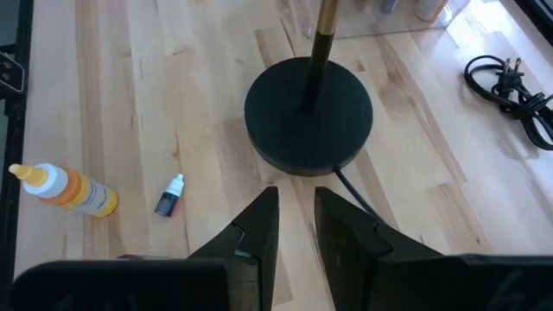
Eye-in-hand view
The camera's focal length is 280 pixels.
The orange bottle at [70, 190], relative to the gripper: left side or right side?
left
I need to line up with the small dark vial at [170, 196]. How far sideways? In centimetres, please.
left 12.4
How far forward, along the gripper's axis, is the orange bottle at [70, 190] from the tips of the jaws? In centimetres, please. Just the number.
12.4
